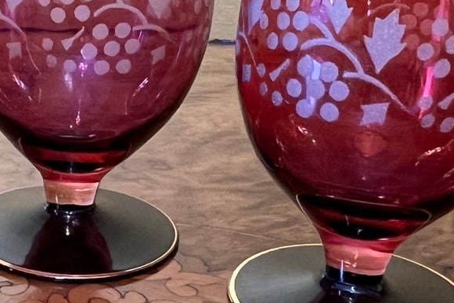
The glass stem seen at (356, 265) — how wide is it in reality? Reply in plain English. I'd say 0.015 meters.
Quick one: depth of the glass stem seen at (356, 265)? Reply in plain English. 0.364 meters from the camera.
